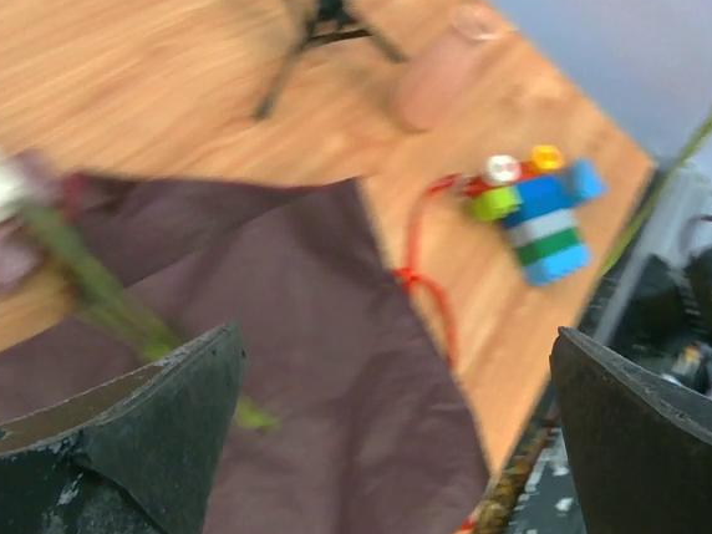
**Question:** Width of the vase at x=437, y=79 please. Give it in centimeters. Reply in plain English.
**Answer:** The real width of the vase at x=437, y=79 is roughly 5.3 centimeters.

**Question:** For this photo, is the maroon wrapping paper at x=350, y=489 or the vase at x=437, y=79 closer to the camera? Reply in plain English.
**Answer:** Of the vase at x=437, y=79 and the maroon wrapping paper at x=350, y=489, the one nearer the lens is the maroon wrapping paper.

